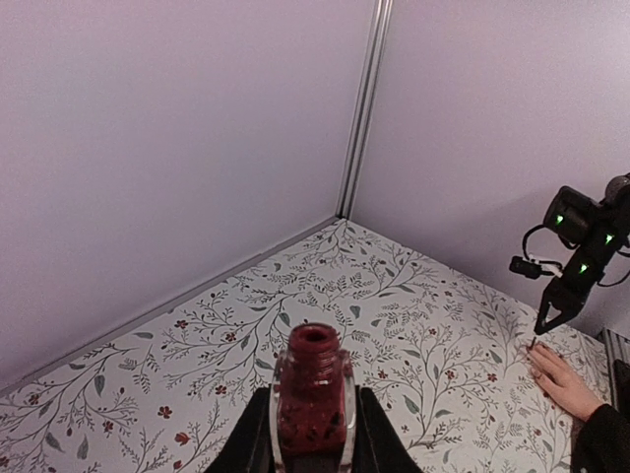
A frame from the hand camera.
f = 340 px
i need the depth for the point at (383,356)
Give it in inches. 17.8 inches
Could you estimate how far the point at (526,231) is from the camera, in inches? 24.4 inches
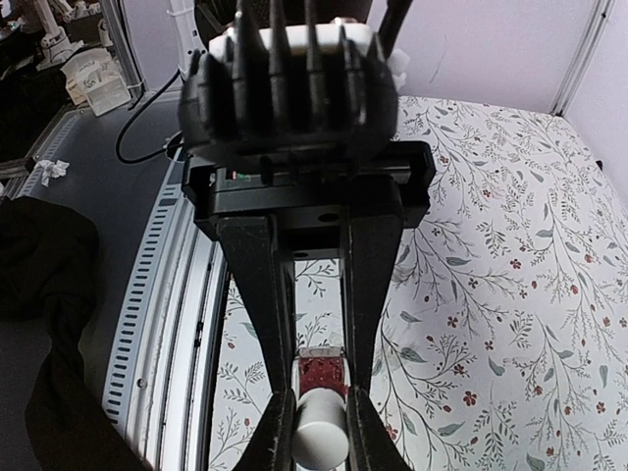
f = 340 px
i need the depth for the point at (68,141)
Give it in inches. 22.9 inches
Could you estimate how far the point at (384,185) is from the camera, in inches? 4.6 inches
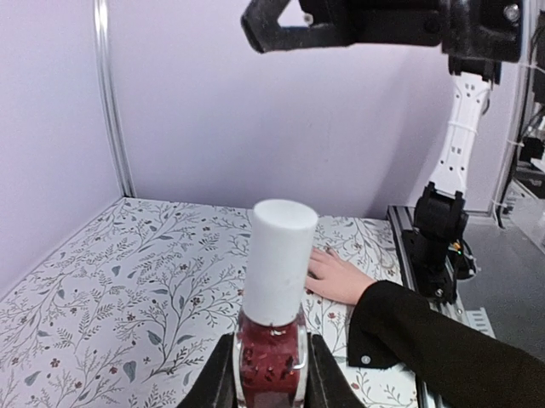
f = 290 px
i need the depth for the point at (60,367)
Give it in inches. 11.2 inches
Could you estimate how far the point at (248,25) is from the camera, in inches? 3.4 inches
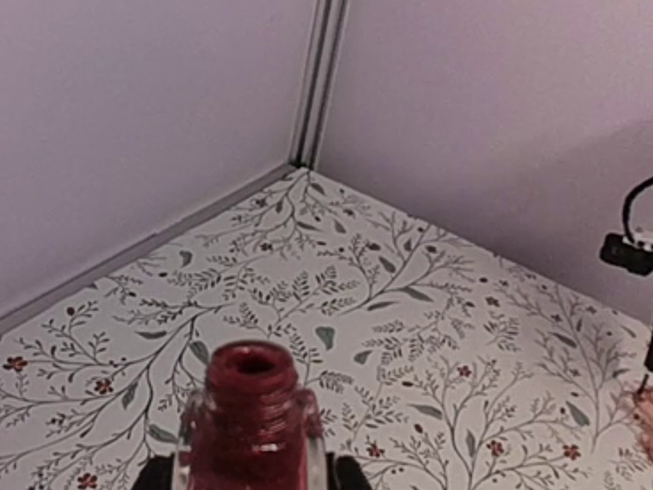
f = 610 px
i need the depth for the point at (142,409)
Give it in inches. 17.1 inches
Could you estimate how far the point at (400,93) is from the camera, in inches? 30.5 inches
